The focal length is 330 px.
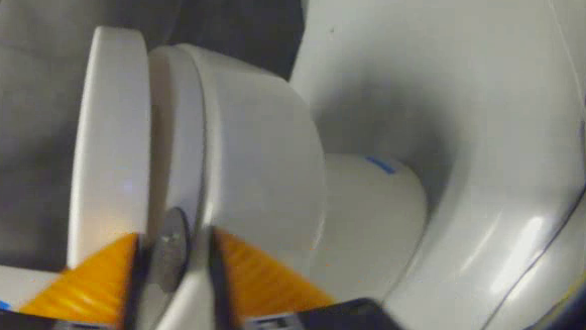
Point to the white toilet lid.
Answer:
(109,137)

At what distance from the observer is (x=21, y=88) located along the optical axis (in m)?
0.488

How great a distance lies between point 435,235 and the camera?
48.9 centimetres

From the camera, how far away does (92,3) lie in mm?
493

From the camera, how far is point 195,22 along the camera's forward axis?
2.074 ft

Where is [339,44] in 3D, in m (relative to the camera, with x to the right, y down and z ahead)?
(0.119, -0.295, 0.699)

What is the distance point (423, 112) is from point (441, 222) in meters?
0.204

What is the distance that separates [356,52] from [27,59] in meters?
0.695

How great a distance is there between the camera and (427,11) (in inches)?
20.29

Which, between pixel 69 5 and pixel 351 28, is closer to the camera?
pixel 69 5

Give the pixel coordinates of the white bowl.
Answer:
[260, 158]

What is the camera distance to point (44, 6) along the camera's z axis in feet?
1.452

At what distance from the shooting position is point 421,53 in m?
0.537

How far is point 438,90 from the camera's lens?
1.673 feet

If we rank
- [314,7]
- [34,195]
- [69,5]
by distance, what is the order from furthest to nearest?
1. [314,7]
2. [34,195]
3. [69,5]

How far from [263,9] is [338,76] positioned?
10.14 inches

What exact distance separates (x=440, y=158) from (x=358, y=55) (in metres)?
0.306

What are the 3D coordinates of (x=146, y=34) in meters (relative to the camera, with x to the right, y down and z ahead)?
(-0.292, -0.310, 0.584)

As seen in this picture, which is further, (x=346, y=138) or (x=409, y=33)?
(x=346, y=138)
